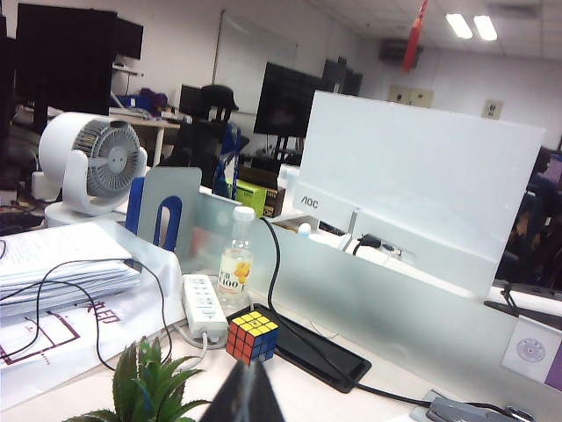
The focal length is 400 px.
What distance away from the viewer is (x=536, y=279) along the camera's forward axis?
155.8 cm

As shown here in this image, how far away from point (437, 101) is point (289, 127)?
2.785 m

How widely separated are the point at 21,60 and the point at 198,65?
3444mm

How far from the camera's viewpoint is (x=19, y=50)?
133.7cm

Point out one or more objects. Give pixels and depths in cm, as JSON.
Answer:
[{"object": "bottle", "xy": [235, 265], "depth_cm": 76.4}]

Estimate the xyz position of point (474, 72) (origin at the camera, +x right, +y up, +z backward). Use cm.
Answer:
(271.6, 197.4, -578.9)

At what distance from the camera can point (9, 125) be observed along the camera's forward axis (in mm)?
1269

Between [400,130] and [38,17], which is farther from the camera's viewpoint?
[38,17]

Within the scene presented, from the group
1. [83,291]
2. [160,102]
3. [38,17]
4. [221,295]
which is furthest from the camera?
[160,102]

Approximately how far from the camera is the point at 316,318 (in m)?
0.804

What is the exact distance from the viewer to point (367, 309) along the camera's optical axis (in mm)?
744

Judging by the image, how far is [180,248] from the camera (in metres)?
0.948

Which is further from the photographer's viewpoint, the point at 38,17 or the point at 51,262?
the point at 38,17

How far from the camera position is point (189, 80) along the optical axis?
14.934 feet

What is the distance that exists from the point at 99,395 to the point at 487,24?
5802mm

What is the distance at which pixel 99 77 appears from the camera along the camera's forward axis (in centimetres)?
130.8

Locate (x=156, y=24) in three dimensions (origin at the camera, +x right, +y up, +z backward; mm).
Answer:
(-1321, 1888, -4093)

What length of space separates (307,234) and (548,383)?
2.195 feet
